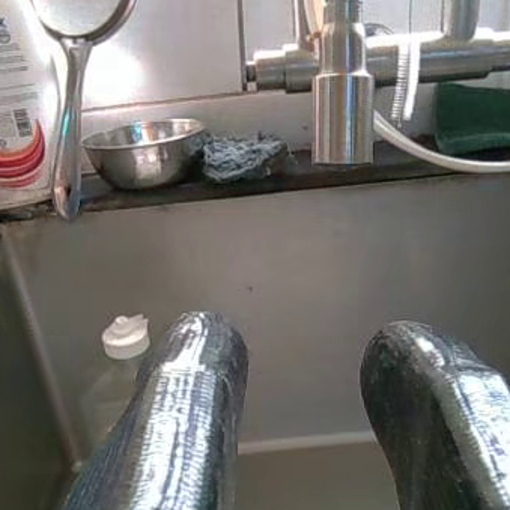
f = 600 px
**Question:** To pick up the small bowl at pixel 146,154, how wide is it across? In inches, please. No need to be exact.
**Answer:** 3 in

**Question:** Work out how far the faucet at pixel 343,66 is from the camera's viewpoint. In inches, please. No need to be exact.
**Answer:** 9 in

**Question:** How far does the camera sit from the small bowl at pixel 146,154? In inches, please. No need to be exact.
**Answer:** 16 in

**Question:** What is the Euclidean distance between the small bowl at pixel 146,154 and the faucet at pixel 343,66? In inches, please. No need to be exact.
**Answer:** 8 in

